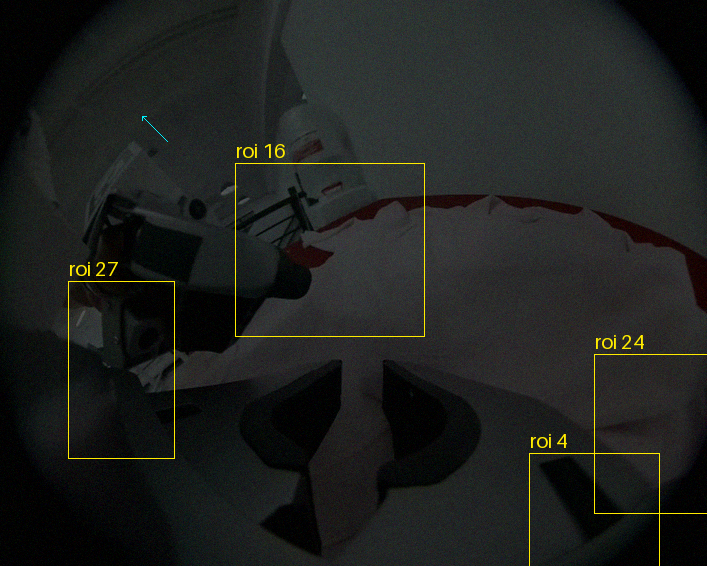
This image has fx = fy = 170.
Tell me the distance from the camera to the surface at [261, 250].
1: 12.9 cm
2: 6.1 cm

2

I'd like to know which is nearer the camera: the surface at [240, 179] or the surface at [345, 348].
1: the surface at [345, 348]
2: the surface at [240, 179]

1

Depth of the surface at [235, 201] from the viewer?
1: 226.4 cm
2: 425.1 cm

2

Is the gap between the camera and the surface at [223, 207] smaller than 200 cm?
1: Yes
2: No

2

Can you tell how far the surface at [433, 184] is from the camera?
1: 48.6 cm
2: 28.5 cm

1

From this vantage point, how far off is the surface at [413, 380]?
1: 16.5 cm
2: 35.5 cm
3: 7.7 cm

3

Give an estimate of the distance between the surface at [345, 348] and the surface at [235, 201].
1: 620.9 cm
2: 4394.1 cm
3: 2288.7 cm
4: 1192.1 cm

1

